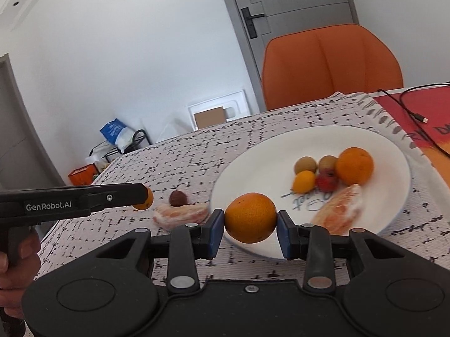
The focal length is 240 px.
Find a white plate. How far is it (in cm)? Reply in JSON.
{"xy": [265, 168], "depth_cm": 29.8}
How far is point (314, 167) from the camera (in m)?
0.262
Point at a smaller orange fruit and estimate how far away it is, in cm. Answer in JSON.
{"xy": [305, 181], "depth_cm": 24.5}
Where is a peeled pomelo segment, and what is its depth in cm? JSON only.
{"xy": [340, 212], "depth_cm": 18.9}
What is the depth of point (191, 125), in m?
1.885
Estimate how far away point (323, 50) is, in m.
0.719
